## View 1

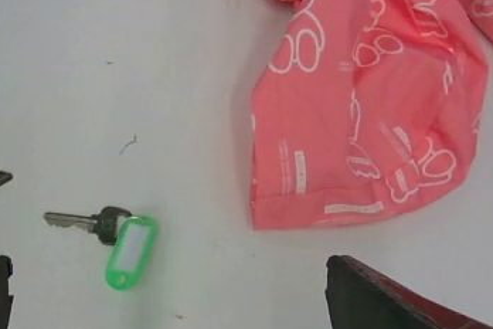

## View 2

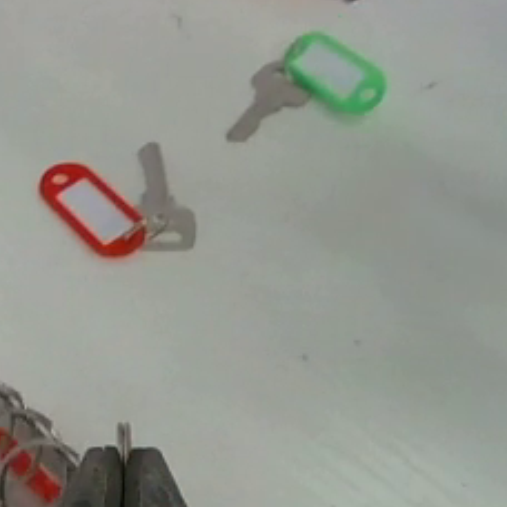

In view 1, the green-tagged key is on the left.
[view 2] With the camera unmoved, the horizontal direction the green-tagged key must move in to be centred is left.
